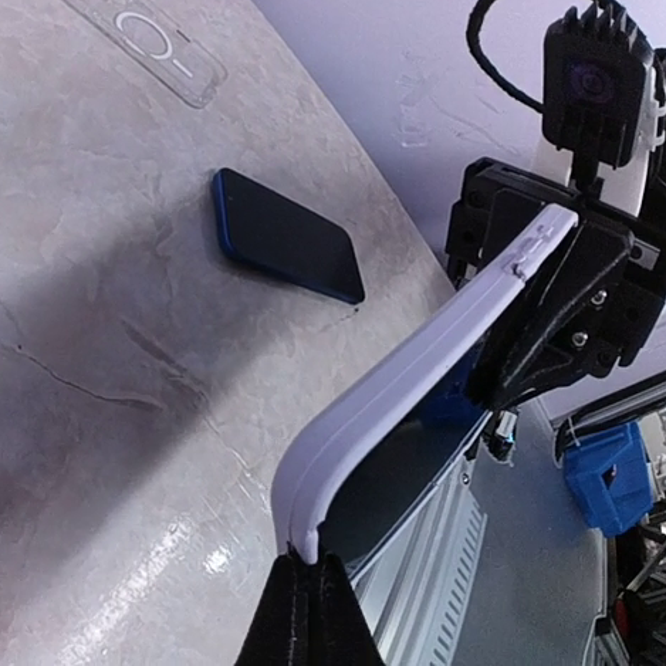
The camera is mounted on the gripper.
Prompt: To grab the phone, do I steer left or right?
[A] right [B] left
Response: [B]

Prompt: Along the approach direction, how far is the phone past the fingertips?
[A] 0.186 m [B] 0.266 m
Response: [B]

